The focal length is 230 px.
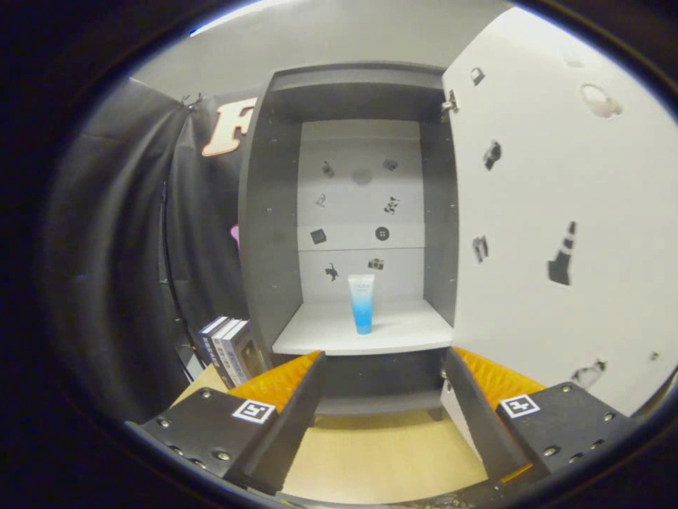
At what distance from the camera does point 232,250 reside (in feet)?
2.574

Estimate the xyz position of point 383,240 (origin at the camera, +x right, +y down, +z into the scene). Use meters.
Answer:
(0.125, -0.047, 0.640)

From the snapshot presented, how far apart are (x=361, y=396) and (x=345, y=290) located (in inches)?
13.13

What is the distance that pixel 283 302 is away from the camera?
18.95 inches

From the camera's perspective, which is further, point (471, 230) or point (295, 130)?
point (295, 130)

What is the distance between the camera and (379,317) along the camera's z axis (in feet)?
1.671

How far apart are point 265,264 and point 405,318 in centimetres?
32.7

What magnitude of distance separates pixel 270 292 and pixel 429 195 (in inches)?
18.17

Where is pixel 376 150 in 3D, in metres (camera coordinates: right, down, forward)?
(0.095, -0.357, 0.621)

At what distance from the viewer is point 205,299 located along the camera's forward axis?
2.596 feet

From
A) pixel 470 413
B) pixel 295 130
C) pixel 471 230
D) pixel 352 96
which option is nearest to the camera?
pixel 470 413

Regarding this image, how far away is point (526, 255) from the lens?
185mm

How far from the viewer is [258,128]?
0.323 meters

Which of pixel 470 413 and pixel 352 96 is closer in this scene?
pixel 470 413

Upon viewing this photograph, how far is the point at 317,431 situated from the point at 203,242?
79.1cm

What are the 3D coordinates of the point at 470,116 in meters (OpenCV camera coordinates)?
(0.185, -0.249, 0.252)

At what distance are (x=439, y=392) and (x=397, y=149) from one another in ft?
2.532

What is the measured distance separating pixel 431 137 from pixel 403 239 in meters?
0.334

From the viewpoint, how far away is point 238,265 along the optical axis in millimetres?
790

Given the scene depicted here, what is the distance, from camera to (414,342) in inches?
14.39

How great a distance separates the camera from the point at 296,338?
0.405m

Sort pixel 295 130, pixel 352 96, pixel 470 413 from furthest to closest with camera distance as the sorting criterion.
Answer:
pixel 295 130 → pixel 352 96 → pixel 470 413

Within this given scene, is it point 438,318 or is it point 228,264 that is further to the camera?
point 228,264
